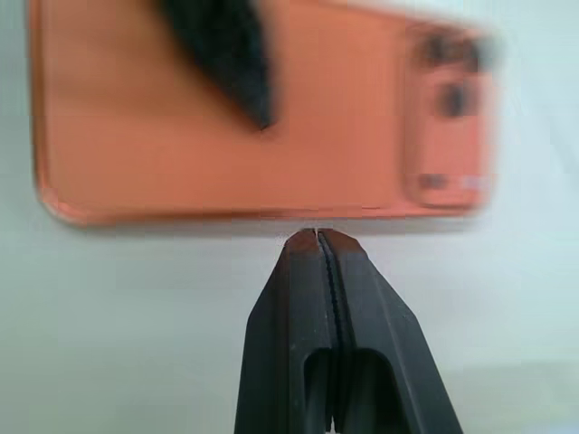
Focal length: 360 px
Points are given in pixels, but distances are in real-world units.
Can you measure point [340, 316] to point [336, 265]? about 1.2 centimetres
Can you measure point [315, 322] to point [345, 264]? about 1.5 centimetres
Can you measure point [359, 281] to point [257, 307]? about 2.0 centimetres
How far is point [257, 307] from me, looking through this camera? about 6.9 centimetres
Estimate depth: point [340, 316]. about 6.3 centimetres
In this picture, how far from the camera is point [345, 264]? about 7.1 centimetres
